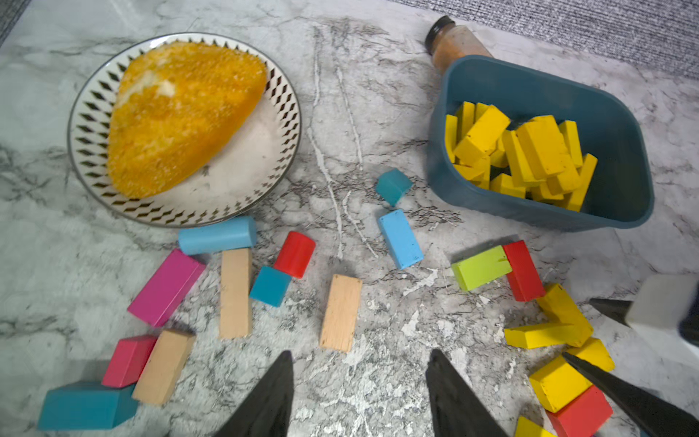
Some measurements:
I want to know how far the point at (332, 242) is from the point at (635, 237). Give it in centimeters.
39.3 centimeters

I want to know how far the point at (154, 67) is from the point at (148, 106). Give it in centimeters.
3.5 centimeters

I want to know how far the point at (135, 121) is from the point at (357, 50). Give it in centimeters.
26.7 centimeters

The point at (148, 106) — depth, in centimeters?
19.4 centimeters

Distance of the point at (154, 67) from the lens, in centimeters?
20.1 centimeters

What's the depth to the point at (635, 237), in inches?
12.5 inches

